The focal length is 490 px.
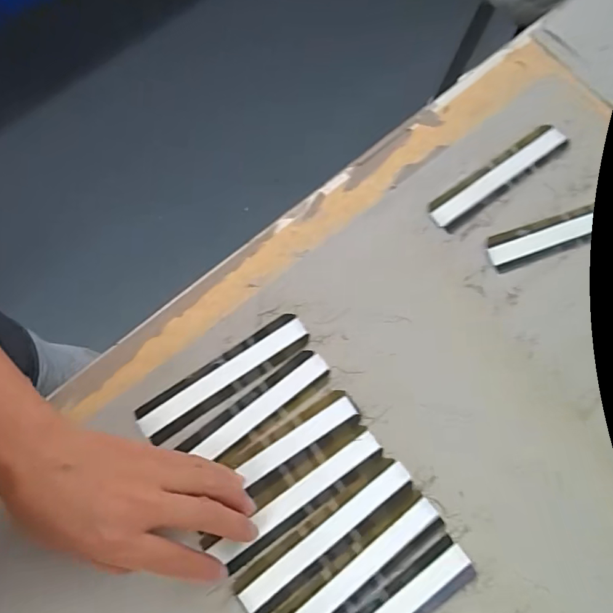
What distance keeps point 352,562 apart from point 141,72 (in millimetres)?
1764

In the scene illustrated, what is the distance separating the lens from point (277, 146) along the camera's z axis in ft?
6.281

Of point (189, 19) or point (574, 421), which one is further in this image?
point (189, 19)

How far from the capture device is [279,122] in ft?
6.222

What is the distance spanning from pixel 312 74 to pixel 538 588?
5.958 ft

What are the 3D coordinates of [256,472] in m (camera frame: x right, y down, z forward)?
(-0.036, 0.121, 0.354)

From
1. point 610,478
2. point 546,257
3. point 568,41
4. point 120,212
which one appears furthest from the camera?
point 120,212

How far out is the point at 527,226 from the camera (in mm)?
404

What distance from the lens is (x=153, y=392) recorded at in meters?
0.371

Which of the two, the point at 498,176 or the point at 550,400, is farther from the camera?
the point at 498,176

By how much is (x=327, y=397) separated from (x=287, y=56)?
5.520 feet

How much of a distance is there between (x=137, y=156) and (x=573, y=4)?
1.634 metres

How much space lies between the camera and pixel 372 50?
5.802ft

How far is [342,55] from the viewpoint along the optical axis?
1780 millimetres

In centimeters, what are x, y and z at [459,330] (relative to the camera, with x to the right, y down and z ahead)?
(12.0, 1.9, 38.5)

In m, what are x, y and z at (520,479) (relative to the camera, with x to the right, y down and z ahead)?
(0.154, 0.125, 0.352)

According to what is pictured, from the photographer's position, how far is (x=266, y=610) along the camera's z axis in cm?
32.9

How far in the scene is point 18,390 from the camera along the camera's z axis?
29.3 cm

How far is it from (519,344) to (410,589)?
0.195 m

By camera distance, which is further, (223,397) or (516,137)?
(516,137)

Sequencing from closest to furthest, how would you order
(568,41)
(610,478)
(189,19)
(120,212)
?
1. (610,478)
2. (568,41)
3. (189,19)
4. (120,212)

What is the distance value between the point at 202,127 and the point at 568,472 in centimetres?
170.4

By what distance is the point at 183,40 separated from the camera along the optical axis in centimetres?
160.5
